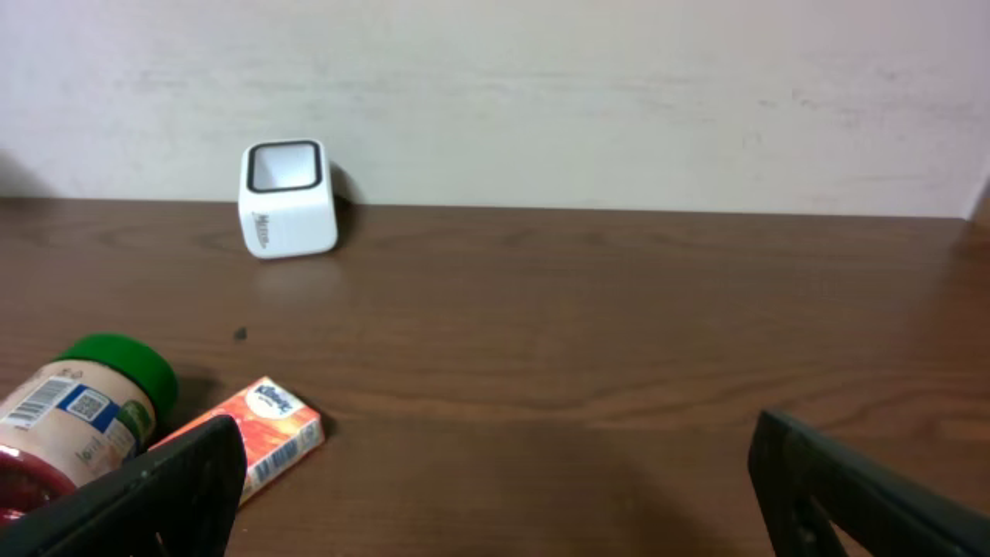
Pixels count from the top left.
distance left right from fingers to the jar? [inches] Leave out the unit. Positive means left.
7.8
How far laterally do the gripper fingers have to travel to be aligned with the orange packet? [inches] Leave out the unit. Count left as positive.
4.6
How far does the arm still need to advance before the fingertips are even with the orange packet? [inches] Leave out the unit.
5.7
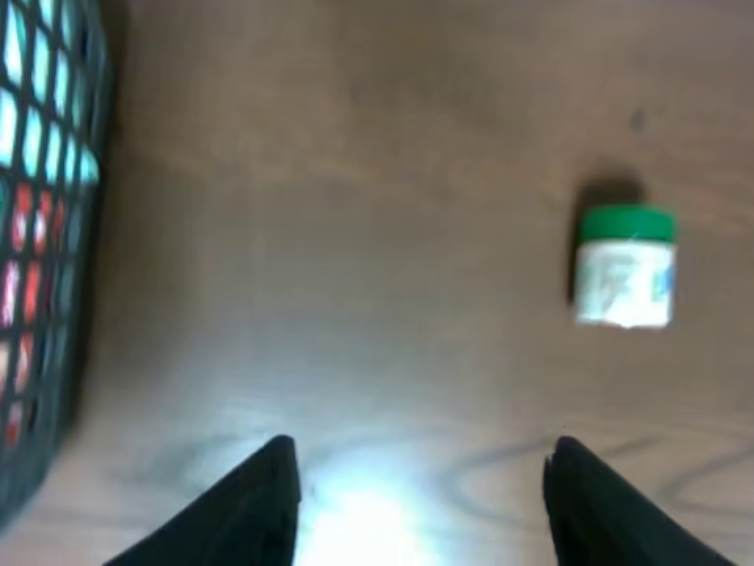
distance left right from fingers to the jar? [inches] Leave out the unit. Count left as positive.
-5.6
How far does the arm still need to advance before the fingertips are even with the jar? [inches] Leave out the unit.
9.9
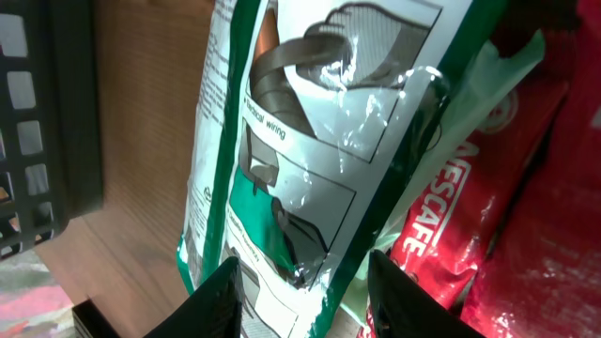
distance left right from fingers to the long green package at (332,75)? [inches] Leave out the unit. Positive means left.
-0.3
